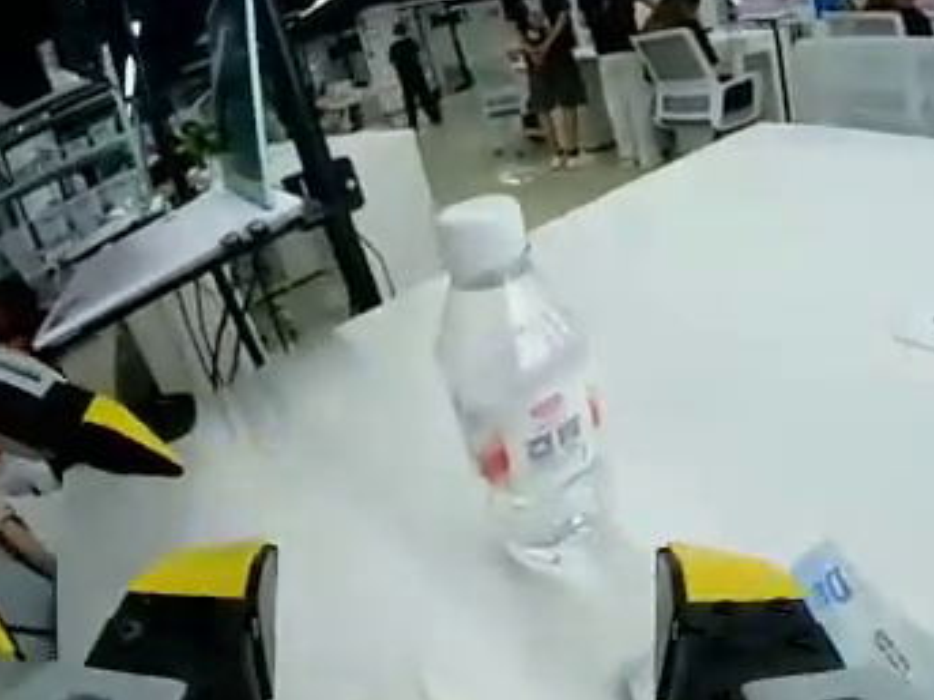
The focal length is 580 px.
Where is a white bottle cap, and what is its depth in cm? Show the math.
Pixel: (483, 238)
Edge pixels: (441, 248), (523, 227)
Size in pixels = sqrt((523 - 441)^2 + (248 - 227)^2) = 85 px
Actual size ≈ 3.0 cm
Depth = focal length * actual size / size in pixels = 580 * 3.0 / 85 = 20.5 cm
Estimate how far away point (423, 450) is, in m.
0.372
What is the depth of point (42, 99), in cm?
353.8
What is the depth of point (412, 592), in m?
0.266
